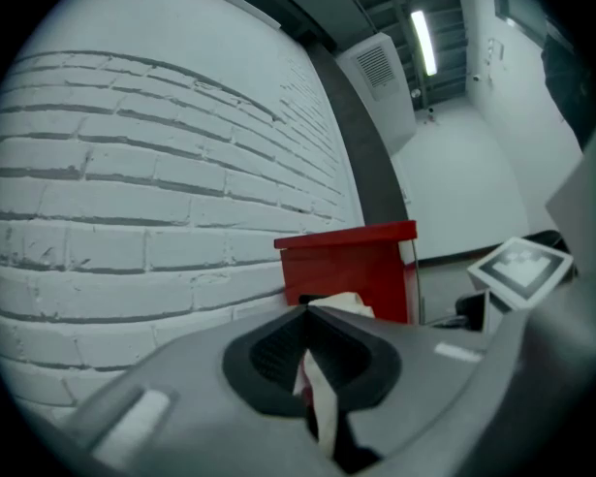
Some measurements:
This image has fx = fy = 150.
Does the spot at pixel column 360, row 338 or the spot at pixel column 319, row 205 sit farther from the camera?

the spot at pixel column 319, row 205

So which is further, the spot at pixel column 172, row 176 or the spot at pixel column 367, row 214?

the spot at pixel column 367, row 214

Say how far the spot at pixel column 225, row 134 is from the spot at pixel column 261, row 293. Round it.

34 cm

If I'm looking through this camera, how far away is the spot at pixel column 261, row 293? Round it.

27 cm

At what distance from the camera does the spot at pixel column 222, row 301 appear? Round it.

22 cm

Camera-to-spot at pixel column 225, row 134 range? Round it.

25 cm

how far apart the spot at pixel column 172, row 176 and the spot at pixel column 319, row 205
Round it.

40 cm

